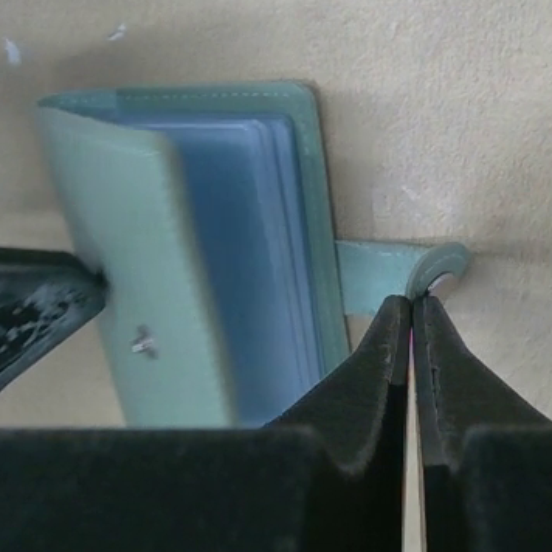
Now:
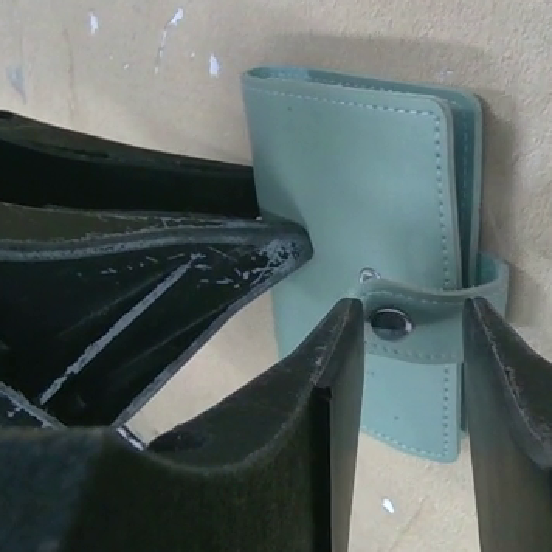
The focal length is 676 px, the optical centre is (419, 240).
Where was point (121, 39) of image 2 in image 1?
out of view
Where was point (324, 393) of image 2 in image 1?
on the gripper
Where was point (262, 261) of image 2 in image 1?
moved
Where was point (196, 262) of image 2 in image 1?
moved
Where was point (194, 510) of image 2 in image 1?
on the gripper
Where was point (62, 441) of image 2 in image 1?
on the gripper
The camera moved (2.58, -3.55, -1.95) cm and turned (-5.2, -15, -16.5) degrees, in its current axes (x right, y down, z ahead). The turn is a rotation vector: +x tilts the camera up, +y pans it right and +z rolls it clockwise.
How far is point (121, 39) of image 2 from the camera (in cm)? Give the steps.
In image 1: out of view, so can't triangulate
Estimated depth ≈ 24.5 cm
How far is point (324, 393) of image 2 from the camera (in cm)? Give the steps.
In image 1: it moves with the camera, so can't triangulate
Estimated depth ≈ 9.1 cm
